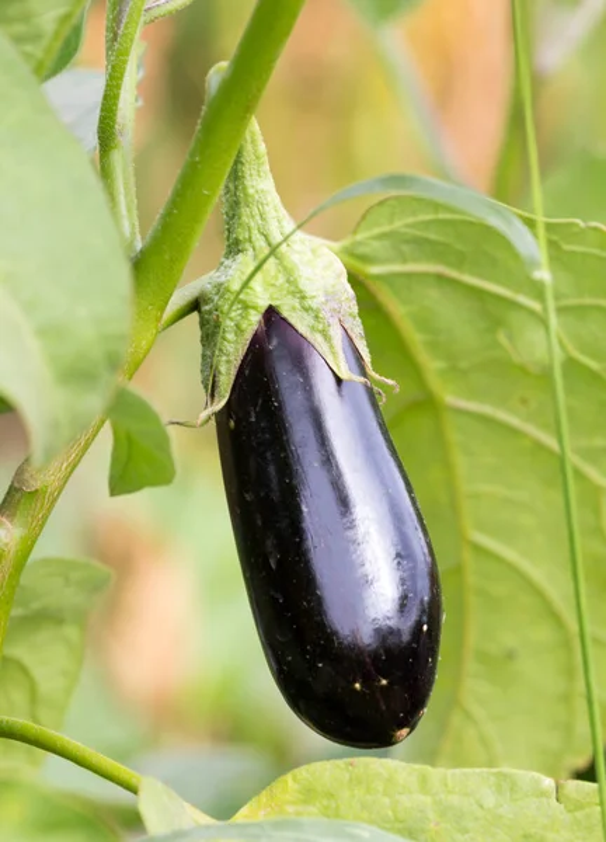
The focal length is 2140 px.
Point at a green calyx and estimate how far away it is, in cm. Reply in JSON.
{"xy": [271, 281], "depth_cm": 79.0}
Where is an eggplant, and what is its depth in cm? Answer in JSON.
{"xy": [330, 540], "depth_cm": 74.8}
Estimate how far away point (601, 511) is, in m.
0.976
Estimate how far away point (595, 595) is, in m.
0.998
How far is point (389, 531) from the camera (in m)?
0.752
